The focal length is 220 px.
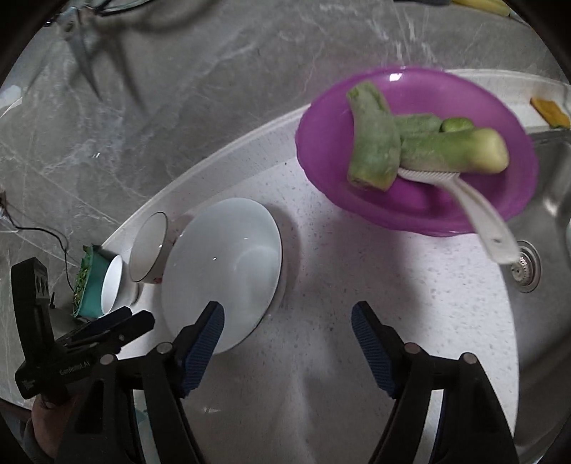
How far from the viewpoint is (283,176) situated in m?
0.282

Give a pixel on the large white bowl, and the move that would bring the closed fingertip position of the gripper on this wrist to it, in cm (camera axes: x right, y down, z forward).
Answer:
(225, 268), offset (-7.7, -0.4, 13.5)

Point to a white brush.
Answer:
[475,214]

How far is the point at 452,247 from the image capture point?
15.2 cm

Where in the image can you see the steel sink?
(542,200)

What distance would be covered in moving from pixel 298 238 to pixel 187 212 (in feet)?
0.760

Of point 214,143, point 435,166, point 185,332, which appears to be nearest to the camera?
point 185,332

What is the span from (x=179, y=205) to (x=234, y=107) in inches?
7.78

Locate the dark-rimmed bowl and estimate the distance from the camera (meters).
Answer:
(150, 246), 0.318 meters

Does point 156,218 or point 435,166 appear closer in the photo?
point 435,166

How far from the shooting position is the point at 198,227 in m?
0.244

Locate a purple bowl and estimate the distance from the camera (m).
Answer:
(416, 205), 0.184 m

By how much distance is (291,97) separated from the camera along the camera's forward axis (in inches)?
8.56

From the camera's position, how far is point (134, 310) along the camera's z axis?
339mm

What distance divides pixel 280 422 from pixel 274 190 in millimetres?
271

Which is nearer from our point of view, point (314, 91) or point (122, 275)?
point (314, 91)

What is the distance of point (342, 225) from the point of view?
0.215m

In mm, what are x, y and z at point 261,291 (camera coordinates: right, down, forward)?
(-27, 52, 228)

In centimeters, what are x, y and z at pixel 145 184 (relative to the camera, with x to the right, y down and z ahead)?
(-23.1, -9.5, 29.4)

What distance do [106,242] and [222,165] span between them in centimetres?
41.4

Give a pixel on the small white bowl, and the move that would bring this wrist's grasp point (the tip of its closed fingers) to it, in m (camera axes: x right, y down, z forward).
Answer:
(112,286), offset (-0.373, 0.057, 0.222)

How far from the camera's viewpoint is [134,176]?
0.273 metres

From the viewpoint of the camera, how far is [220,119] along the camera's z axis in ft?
0.755
